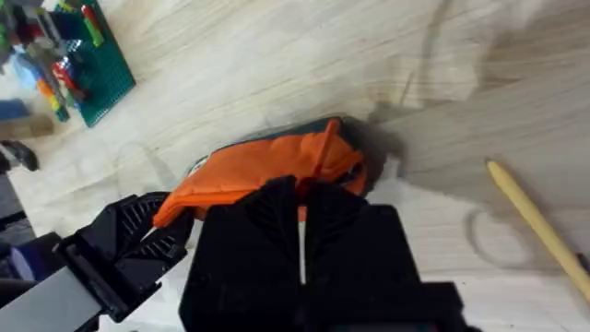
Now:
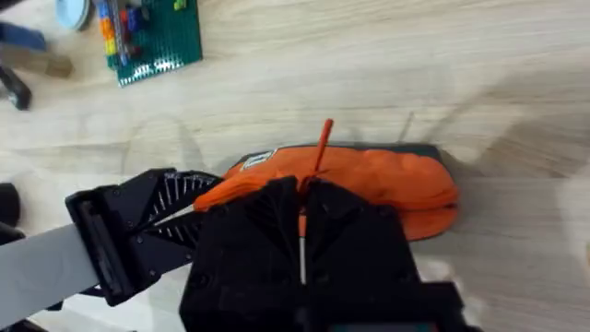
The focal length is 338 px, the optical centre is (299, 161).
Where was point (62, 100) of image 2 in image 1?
[57, 153]
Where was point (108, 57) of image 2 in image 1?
[56, 112]
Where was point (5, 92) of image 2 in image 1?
[14, 161]
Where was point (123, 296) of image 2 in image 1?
[122, 314]
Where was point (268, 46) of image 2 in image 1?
[178, 55]
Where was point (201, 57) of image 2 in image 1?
[134, 82]
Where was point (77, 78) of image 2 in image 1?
[60, 131]
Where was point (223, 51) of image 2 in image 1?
[148, 70]
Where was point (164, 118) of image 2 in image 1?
[130, 145]
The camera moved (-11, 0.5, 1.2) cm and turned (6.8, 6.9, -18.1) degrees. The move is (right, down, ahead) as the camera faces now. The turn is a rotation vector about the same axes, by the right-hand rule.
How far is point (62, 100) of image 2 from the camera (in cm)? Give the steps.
Same point in image 1: (57, 153)
Lens distortion: small
Corrected for the turn = (57, 153) rotated by (-6.8, -6.9, 18.1) degrees = (3, 105)
Disparity in x = 3 − 62 = -59 px
Pixels from centre = 3 − 299 = -296 px
Depth = (focal length × move right − pixels from centre × move ahead) / disparity = (338 × (-11) − (-296) × 1.2) / (-59) = (-3718 − (-355.2)) / (-59) = -3362.8 / (-59) = 57.0 cm
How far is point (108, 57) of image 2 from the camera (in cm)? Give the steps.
Same point in image 1: (56, 112)
Lens distortion: small
Corrected for the turn = (56, 112) rotated by (-6.8, -6.9, 18.1) degrees = (20, 64)
Disparity in x = 20 − 108 = -88 px
Pixels from centre = 20 − 299 = -279 px
Depth = (focal length × move right − pixels from centre × move ahead) / disparity = (338 × (-11) − (-279) × 1.2) / (-88) = (-3718 − (-334.8)) / (-88) = -3383.2 / (-88) = 38.4 cm
